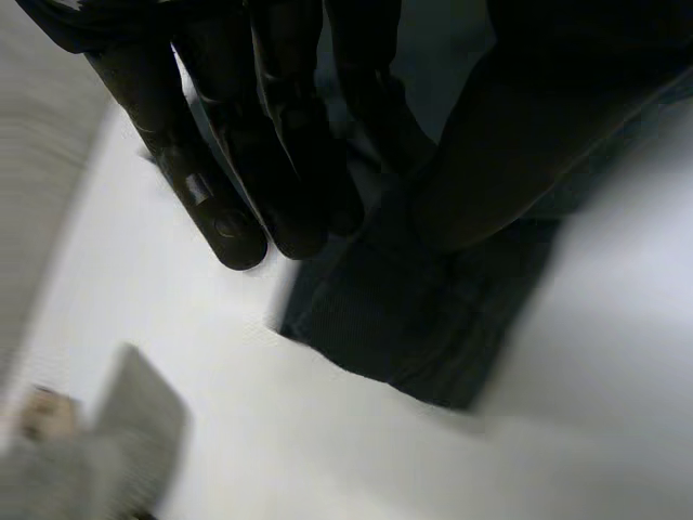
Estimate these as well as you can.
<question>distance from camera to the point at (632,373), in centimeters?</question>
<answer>Roughly 17.7 cm.</answer>
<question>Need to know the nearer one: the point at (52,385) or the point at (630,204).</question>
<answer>The point at (630,204).</answer>
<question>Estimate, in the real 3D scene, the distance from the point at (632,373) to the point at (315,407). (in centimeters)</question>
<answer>Roughly 17.0 cm.</answer>
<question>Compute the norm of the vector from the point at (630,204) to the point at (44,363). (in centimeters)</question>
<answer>Roughly 64.3 cm.</answer>
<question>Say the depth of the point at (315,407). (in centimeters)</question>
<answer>Roughly 26.4 cm.</answer>
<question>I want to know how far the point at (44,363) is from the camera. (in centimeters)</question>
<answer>Roughly 54.0 cm.</answer>
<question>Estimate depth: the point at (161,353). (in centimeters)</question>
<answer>Roughly 38.2 cm.</answer>
